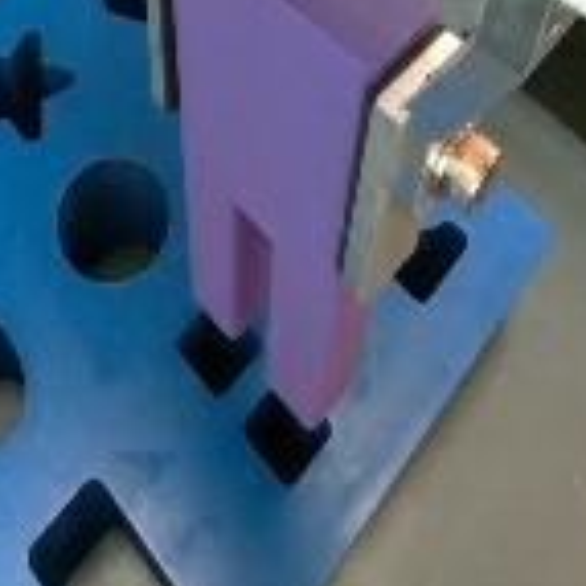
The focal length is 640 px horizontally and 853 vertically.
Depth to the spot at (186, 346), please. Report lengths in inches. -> Measured from the camera, the spot at (186, 346) is 9.1 inches away.
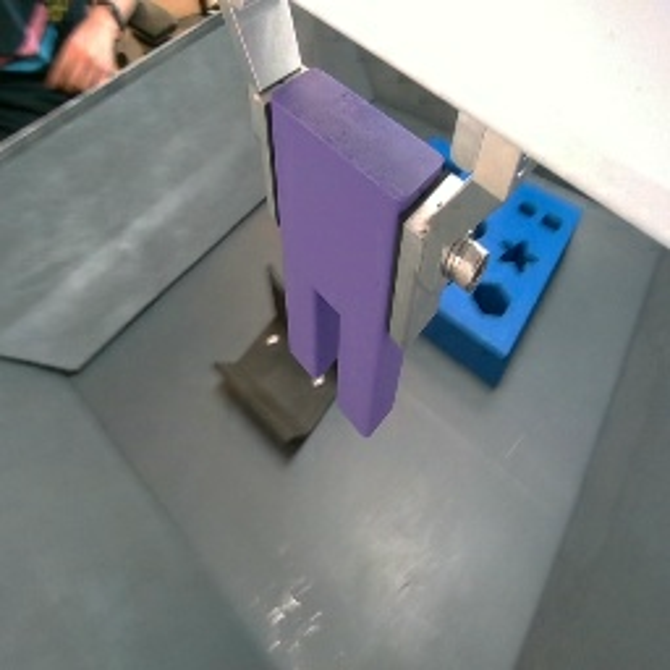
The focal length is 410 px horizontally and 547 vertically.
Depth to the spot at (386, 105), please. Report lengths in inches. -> Measured from the camera, the spot at (386, 105) is 30.6 inches away.
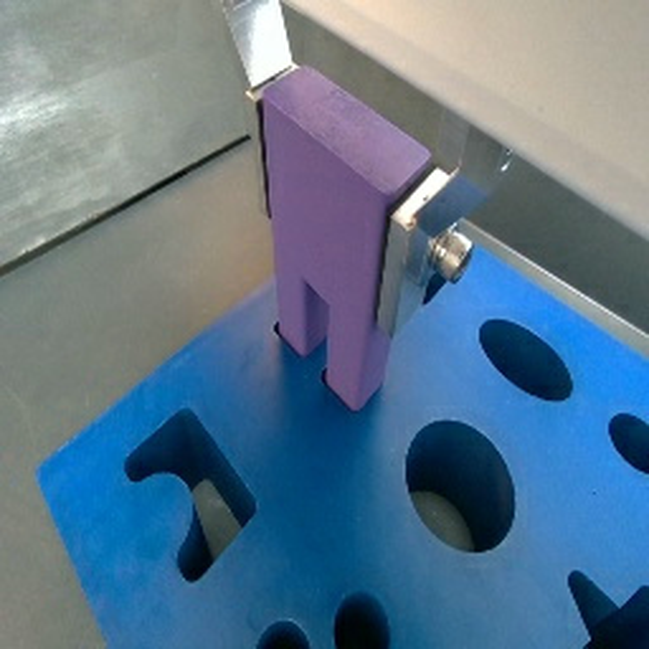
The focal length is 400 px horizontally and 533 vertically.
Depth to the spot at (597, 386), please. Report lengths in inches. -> Measured from the camera, the spot at (597, 386) is 7.2 inches away.
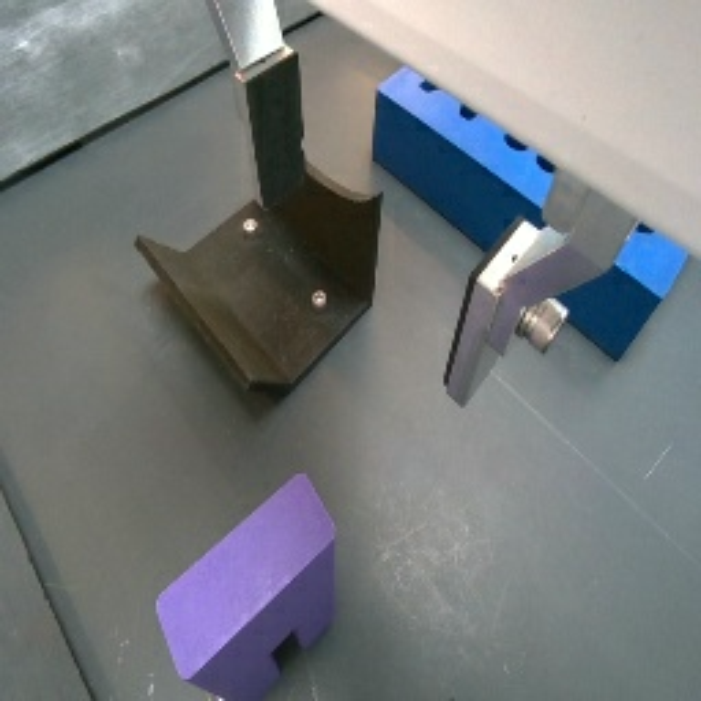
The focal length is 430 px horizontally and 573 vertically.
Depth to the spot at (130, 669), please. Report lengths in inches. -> Measured from the camera, the spot at (130, 669) is 7.9 inches away.
